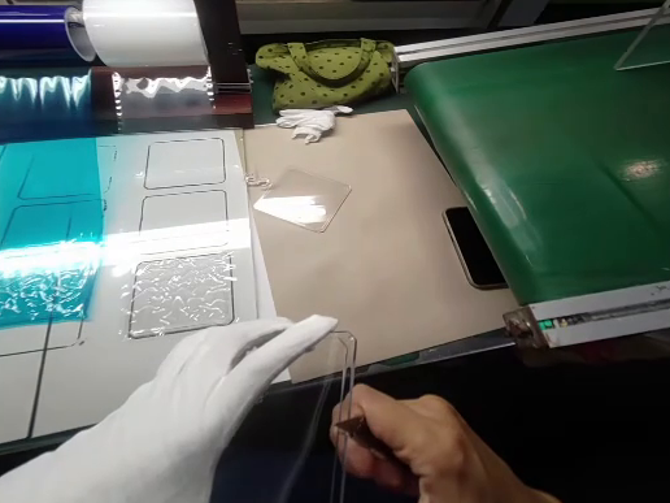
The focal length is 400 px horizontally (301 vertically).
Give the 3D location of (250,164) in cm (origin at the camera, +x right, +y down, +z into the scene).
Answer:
(-13.4, -17.7, 61.5)

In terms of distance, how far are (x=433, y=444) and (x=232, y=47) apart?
604mm

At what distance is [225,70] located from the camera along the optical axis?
53.6 cm

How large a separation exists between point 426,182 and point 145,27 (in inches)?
19.04

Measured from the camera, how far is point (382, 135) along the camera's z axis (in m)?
0.662

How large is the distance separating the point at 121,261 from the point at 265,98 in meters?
0.413

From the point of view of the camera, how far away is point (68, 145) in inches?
20.67

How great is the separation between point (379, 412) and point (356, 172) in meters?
0.493

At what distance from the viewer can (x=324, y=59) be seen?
64.6 cm

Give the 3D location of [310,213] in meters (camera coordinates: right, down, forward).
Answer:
(-0.036, -0.072, 0.586)

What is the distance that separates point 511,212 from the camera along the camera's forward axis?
40.2cm

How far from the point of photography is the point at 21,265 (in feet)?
1.755

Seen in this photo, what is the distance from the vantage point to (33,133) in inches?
21.10

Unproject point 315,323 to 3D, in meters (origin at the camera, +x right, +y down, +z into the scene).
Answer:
(-0.010, 0.046, 0.229)

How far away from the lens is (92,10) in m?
0.414

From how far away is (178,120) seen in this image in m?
0.533
